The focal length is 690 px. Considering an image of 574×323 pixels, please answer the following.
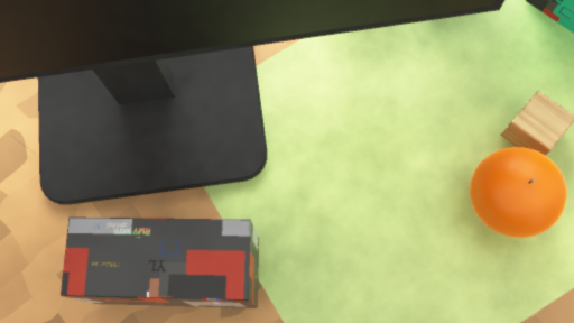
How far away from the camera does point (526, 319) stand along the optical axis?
2.009ft

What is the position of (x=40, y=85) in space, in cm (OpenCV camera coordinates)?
(-24.6, -7.5, 67.1)

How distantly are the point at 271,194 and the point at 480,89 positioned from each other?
222 mm

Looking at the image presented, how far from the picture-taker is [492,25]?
683 millimetres

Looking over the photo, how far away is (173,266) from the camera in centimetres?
53.3

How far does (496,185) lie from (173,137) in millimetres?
291

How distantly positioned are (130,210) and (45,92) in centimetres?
14.9

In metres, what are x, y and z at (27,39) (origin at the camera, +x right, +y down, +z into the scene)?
(-0.190, -0.089, 0.487)

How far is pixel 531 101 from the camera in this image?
62.0cm

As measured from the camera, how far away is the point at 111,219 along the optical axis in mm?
544

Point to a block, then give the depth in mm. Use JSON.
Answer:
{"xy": [538, 125], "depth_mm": 615}

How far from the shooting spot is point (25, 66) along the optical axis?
20.84 inches

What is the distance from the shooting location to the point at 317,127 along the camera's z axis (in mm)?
661

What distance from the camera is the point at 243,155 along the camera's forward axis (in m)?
0.646
